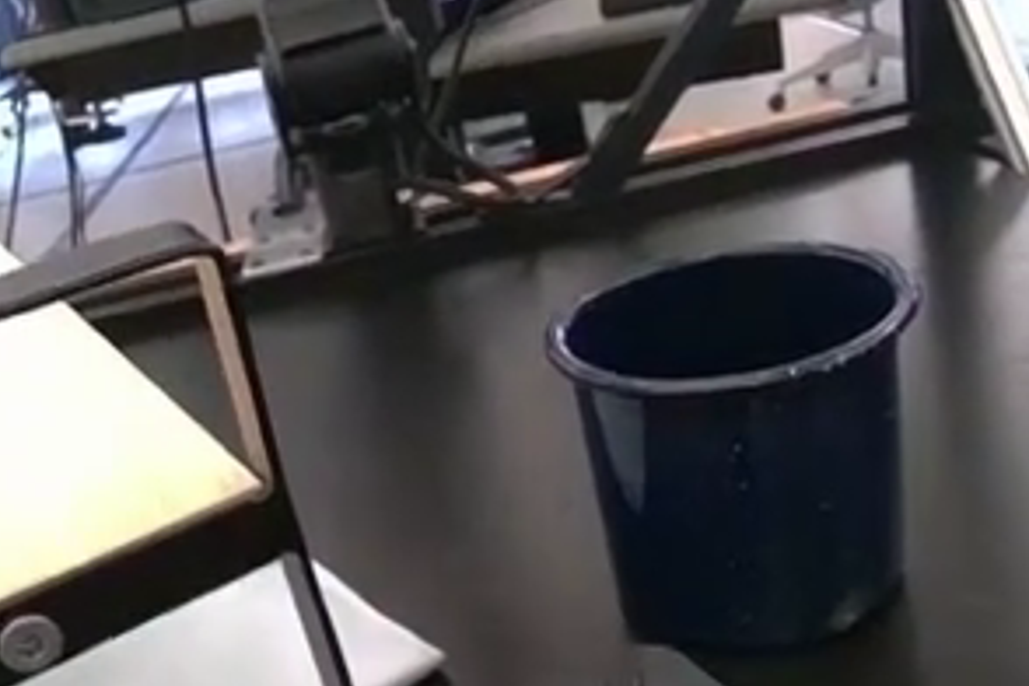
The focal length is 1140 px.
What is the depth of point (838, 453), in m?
0.285
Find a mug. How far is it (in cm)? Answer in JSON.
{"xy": [743, 442], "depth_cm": 27.8}
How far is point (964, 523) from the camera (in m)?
0.351
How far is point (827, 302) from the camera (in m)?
0.328
